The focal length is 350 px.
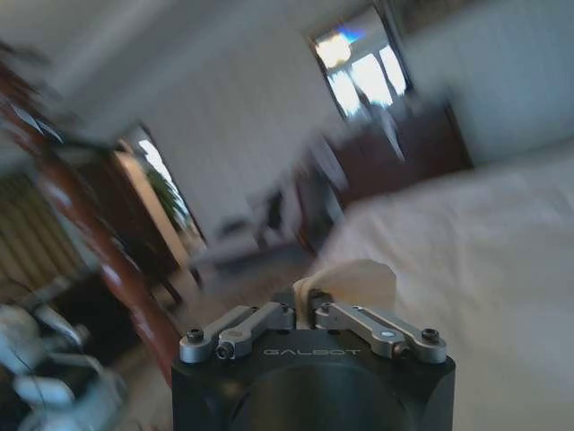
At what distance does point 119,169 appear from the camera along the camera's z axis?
5074mm

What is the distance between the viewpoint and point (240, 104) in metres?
3.892

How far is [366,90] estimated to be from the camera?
129.45 inches

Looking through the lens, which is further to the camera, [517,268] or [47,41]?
[47,41]

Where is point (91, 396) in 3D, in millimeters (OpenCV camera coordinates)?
(-1178, 1092, 2129)

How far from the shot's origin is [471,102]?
9.928 ft

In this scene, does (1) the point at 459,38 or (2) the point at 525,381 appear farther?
(1) the point at 459,38

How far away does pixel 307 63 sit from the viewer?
3448mm

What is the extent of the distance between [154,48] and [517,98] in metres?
3.375

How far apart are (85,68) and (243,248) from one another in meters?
2.283

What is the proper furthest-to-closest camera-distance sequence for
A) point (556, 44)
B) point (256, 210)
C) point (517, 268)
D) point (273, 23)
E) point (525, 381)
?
point (256, 210)
point (273, 23)
point (556, 44)
point (517, 268)
point (525, 381)

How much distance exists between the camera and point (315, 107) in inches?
140.82

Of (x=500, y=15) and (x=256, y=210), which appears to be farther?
(x=256, y=210)

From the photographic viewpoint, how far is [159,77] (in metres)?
4.188

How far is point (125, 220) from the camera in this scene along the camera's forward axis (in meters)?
4.930

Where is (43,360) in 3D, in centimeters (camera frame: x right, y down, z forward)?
(-155.2, 92.1, 224.8)

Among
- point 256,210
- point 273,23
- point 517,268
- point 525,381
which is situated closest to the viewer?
point 525,381

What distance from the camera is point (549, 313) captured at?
61.4 cm

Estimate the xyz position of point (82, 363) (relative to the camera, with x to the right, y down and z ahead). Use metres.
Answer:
(-1.246, 0.902, 2.163)

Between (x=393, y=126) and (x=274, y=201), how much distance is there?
51.78 inches

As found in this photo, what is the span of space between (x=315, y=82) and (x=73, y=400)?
321.0 cm

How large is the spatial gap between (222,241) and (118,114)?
2286 mm

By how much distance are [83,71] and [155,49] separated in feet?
2.353
